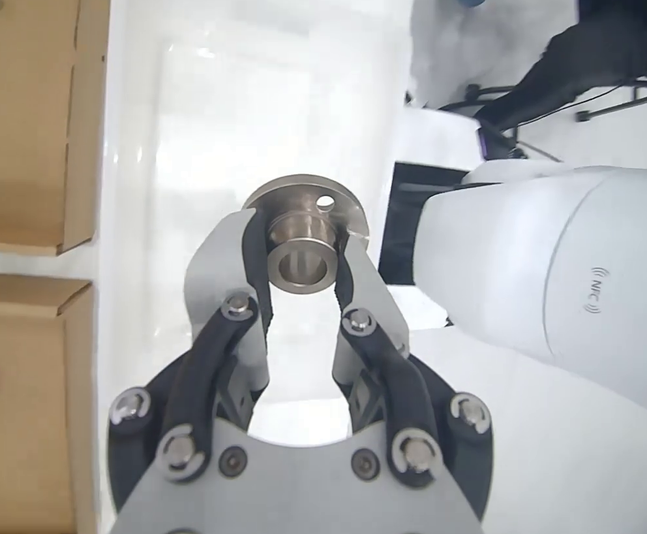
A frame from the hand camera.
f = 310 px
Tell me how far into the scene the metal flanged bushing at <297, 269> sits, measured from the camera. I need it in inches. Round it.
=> 5in.
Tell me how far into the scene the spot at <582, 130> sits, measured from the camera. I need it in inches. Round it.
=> 53in.
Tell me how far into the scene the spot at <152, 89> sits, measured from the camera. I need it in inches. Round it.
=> 10in.
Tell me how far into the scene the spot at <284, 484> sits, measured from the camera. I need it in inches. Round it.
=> 2in.
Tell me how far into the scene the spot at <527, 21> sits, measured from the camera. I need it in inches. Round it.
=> 46in.
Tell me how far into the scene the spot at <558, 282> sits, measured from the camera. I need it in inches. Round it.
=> 11in.
